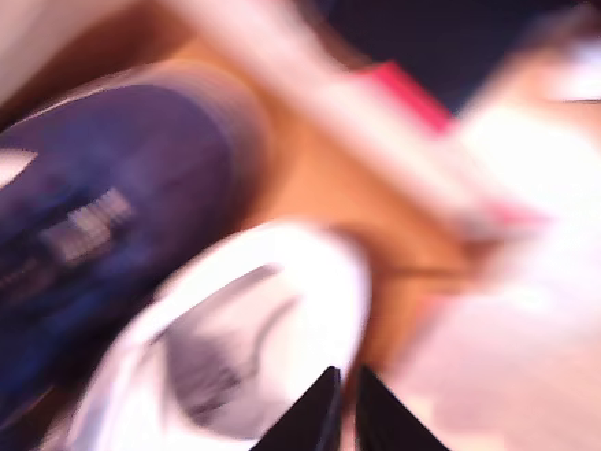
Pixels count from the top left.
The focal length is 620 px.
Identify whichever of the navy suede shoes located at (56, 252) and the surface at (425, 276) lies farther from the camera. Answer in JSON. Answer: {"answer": "surface at (425, 276)"}
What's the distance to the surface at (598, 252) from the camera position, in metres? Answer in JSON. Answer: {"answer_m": 0.328}
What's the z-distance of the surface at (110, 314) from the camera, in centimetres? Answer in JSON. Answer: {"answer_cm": 27.9}
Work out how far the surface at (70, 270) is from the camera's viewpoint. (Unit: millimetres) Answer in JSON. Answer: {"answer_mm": 270}
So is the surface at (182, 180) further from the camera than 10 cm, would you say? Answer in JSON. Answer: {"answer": true}
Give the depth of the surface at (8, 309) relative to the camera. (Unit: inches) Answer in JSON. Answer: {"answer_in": 10.5}
